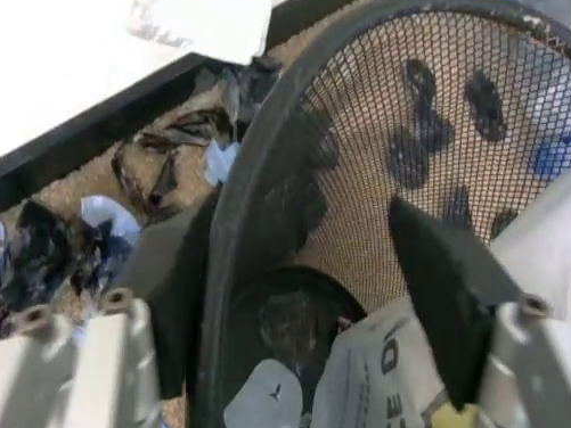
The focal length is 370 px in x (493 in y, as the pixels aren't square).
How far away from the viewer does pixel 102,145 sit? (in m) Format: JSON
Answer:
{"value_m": 0.346}
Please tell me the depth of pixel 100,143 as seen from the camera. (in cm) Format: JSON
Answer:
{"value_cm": 34.5}
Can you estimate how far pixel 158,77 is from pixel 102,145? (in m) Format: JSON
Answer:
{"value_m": 0.073}
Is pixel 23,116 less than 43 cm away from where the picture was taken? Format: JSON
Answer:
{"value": true}
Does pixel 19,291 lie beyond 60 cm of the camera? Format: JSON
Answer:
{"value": false}
